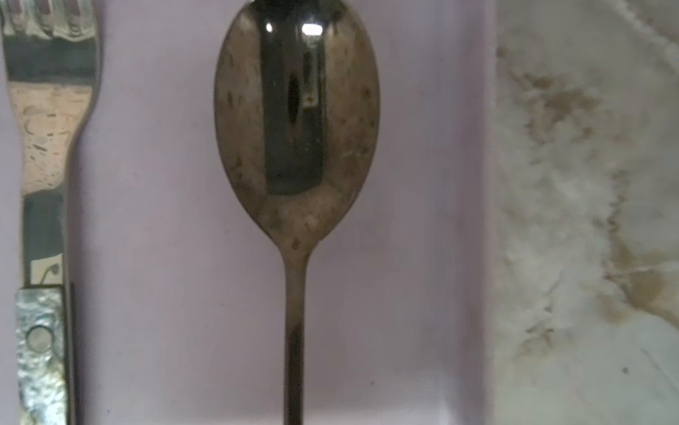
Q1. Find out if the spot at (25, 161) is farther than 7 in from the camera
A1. no

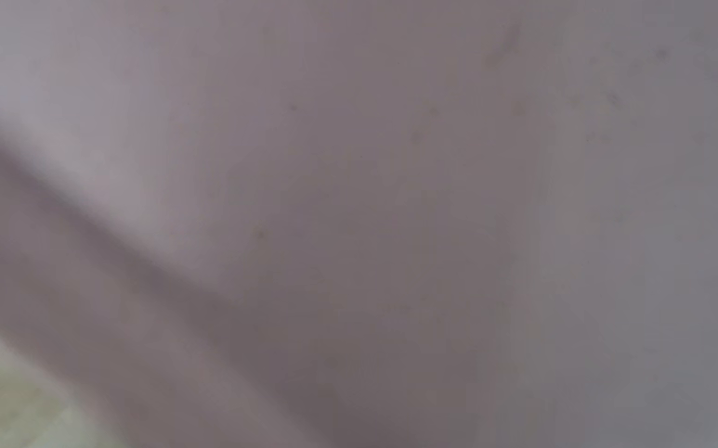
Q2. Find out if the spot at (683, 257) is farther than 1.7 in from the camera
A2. yes

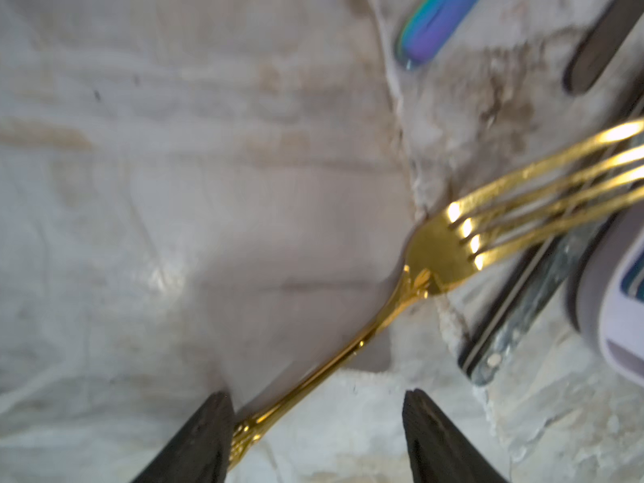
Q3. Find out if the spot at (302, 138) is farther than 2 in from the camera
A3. yes

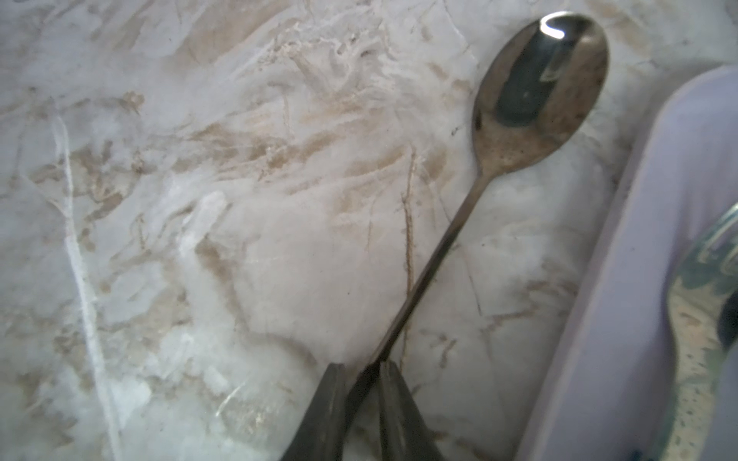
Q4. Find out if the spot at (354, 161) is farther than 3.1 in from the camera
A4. yes

